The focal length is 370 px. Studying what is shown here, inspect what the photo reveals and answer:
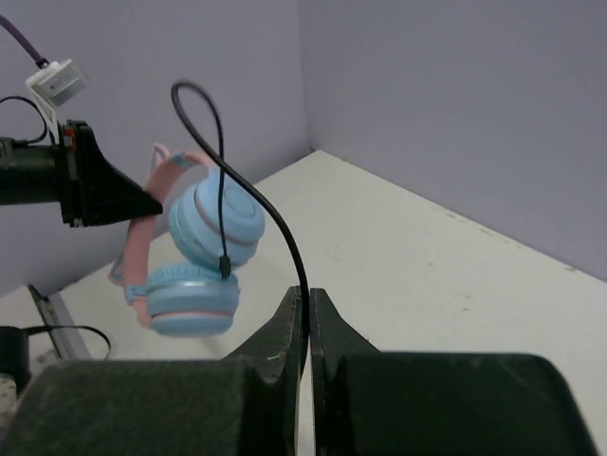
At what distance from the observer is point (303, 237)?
29.62 inches

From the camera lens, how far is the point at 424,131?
753 mm

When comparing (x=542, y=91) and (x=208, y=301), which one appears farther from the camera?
(x=542, y=91)

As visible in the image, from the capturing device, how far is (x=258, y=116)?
0.90 meters

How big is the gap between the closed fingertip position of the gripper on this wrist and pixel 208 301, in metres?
0.17

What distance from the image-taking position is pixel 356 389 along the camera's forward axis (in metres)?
0.03

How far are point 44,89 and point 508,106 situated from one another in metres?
0.63

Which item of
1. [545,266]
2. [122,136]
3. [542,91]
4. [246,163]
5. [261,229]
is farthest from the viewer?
[246,163]

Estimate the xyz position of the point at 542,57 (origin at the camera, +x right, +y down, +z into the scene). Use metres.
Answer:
(0.343, -0.253, 0.540)

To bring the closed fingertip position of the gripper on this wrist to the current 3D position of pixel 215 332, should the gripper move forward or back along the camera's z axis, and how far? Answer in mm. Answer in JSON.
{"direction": "forward", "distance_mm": 165}

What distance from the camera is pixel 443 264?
67.2 centimetres

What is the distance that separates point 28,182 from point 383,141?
2.247ft

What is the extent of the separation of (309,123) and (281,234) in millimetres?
394

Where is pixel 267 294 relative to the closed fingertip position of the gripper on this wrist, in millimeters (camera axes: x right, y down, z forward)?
(-68, 87, 503)

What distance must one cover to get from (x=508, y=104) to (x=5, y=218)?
87.5cm

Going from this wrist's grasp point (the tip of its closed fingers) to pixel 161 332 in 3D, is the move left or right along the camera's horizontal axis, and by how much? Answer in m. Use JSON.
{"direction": "left", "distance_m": 0.118}

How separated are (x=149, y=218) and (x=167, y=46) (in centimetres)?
42.3

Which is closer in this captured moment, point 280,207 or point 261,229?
point 261,229

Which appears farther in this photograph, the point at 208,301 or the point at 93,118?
the point at 93,118

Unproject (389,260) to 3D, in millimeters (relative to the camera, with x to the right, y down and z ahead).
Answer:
(150, 55, 689)

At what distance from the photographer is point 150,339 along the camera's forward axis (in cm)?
59.9

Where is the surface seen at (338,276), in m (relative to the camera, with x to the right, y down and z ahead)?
(0.053, 0.082, 0.668)

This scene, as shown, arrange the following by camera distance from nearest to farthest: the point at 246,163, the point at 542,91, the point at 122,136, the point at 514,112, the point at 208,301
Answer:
the point at 208,301 < the point at 542,91 < the point at 514,112 < the point at 122,136 < the point at 246,163

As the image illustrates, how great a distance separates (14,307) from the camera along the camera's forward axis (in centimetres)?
65.9

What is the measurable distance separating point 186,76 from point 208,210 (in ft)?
1.82

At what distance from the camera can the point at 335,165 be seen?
93.7 cm

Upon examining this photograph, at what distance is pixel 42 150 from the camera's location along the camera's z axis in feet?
1.11
